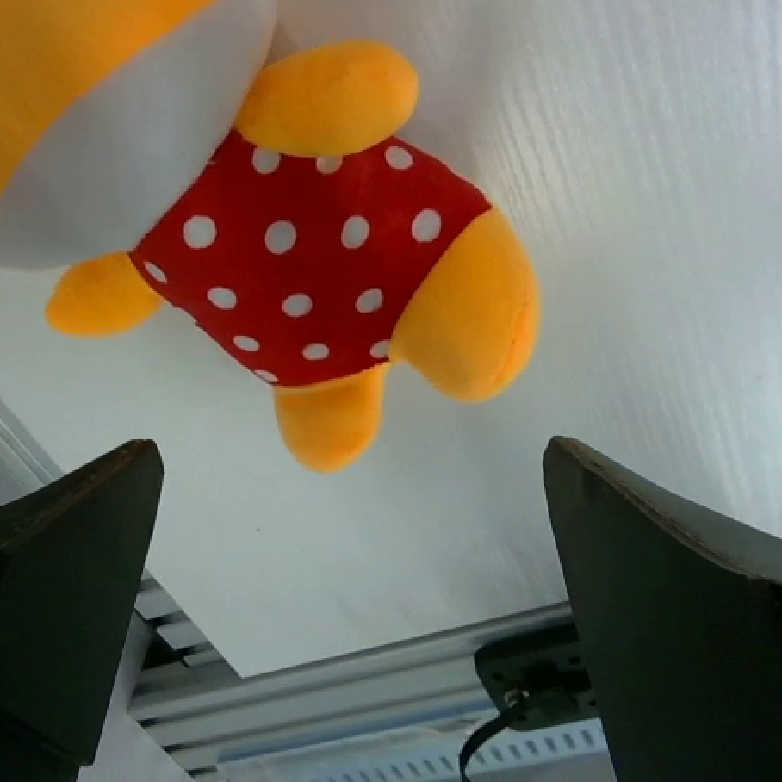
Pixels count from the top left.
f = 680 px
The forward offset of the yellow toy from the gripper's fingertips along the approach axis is 1.5 inches.
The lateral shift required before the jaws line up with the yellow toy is 2.1 inches to the left.
